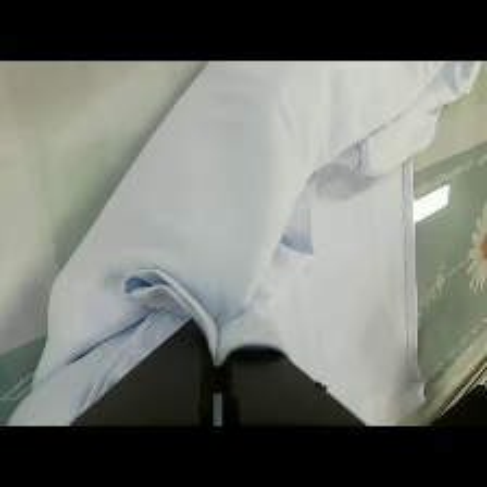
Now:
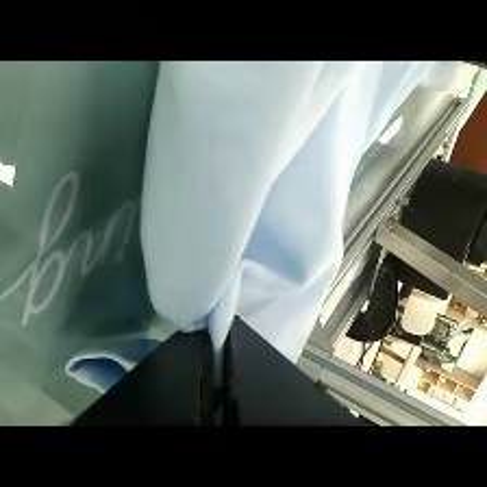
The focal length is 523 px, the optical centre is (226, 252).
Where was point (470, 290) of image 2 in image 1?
out of view
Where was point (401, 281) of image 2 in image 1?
out of view
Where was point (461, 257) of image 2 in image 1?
out of view
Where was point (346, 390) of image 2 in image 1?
out of view
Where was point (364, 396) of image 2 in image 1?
out of view
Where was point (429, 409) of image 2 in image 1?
out of view
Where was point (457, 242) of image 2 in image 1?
out of view
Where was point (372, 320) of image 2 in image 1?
out of view
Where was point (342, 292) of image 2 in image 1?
out of view
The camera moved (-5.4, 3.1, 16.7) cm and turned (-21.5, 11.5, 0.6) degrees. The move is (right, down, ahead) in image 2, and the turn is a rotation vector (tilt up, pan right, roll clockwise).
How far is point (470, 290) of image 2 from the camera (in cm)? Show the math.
Match in image 1: out of view, so can't triangulate
Depth by eye ≈ 42.4 cm
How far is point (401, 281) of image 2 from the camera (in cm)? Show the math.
Match in image 1: out of view, so can't triangulate
Depth by eye ≈ 58.1 cm
